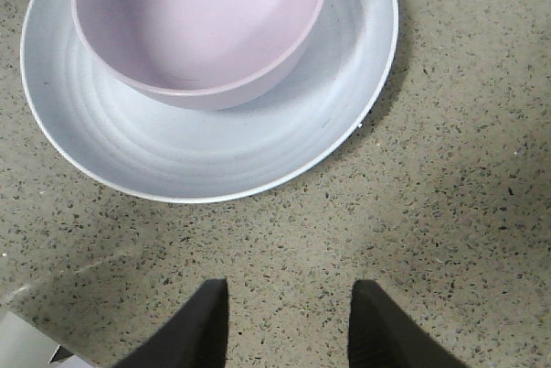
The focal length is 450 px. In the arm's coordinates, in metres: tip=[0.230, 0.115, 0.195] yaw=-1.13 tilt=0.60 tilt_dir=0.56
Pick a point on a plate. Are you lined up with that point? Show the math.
Plate: pixel (155, 150)
Going straight down, the gripper lands at: (307, 311)
Error right in the picture ~ -0.088 m
Error up in the picture ~ 0.090 m
Picture right, in the arm's axes = (cos(yaw), sin(yaw)) = (cos(-1.13), sin(-1.13)) = (0.427, -0.904)
Picture up, in the arm's axes = (-sin(yaw), cos(yaw)) = (0.904, 0.427)
Move = error right * picture right + error up * picture up = -0.088 * (0.427, -0.904) + 0.090 * (0.904, 0.427) = (0.044, 0.118) m
Goal = tip + move = (0.230, 0.115) + (0.044, 0.118) = (0.274, 0.233) m
Length of the move = sqrt(0.044**2 + 0.118**2) = 0.126 m
Lined up (within 0.02 m)? 0.126 >= 0.02, so no
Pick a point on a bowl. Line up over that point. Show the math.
Bowl: pixel (202, 51)
Going straight down, the gripper lands at: (307, 311)
Error right in the picture ~ -0.066 m
Error up in the picture ~ 0.156 m
Picture right, in the arm's axes = (cos(yaw), sin(yaw)) = (cos(-1.13), sin(-1.13)) = (0.427, -0.904)
Picture up, in the arm's axes = (-sin(yaw), cos(yaw)) = (0.904, 0.427)
Move = error right * picture right + error up * picture up = -0.066 * (0.427, -0.904) + 0.156 * (0.904, 0.427) = (0.113, 0.126) m
Goal = tip + move = (0.230, 0.115) + (0.113, 0.126) = (0.343, 0.241) m
Length of the move = sqrt(0.113**2 + 0.126**2) = 0.169 m
Already lined up (within 0.02 m)? 0.169 >= 0.02, so no
